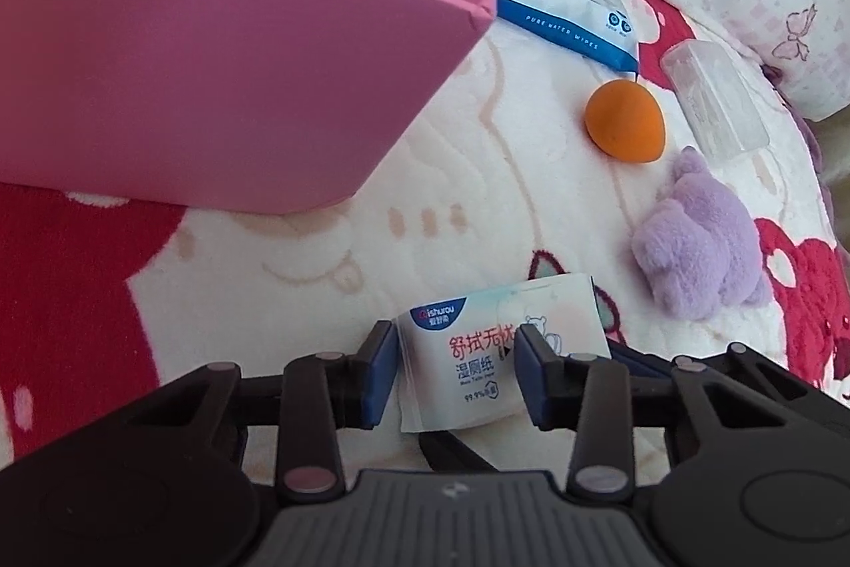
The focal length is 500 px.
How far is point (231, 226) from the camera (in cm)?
15.6
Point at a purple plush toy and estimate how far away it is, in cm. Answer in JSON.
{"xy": [697, 251], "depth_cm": 21.1}
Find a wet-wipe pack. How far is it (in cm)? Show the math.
Position in the image: (456, 380)
Opposite edges: (481, 291), (511, 414)
Span in pixels = sqrt((511 - 481)**2 + (414 - 291)**2) = 127 px
Physical span ~ 4.2 cm
Distance = focal length * physical span / span in pixels = 500 * 4.2 / 127 = 16.5 cm
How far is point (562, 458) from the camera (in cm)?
17.5
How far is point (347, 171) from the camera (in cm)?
13.5
